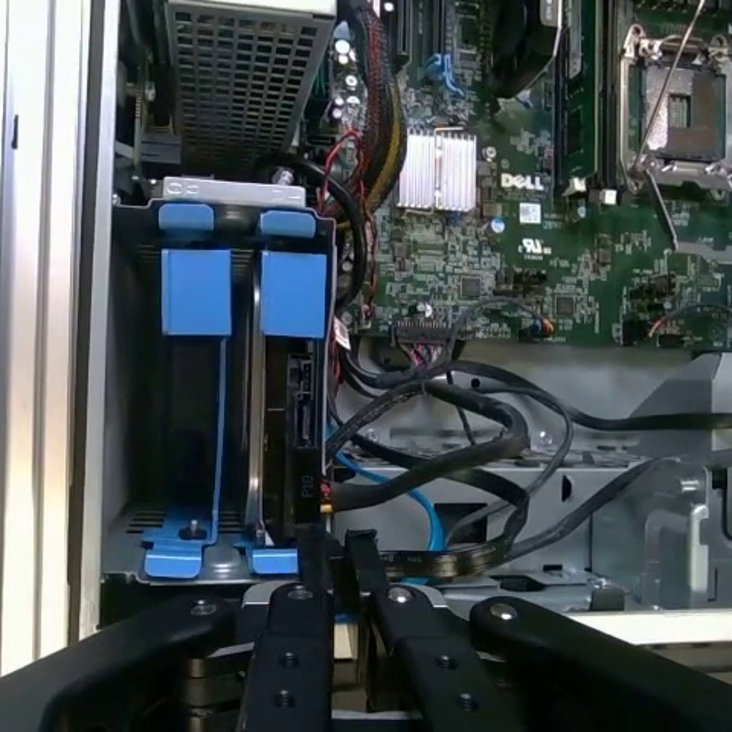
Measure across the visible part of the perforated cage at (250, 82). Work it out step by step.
Physical size ≈ 5.1 cm
Endpoints: (174, 82), (311, 82)
Apparent size = 311 - 174 = 137 px
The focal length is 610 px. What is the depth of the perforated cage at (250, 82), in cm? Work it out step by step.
Distance = focal length × physical size / apparent size = 610 × 5.1 / 137 = 22.7 cm
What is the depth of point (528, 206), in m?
0.346
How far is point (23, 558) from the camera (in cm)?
31.9
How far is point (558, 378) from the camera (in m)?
0.359
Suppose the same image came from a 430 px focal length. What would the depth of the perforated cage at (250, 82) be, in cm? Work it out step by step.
Distance = focal length × physical size / apparent size = 430 × 5.1 / 137 = 16.0 cm
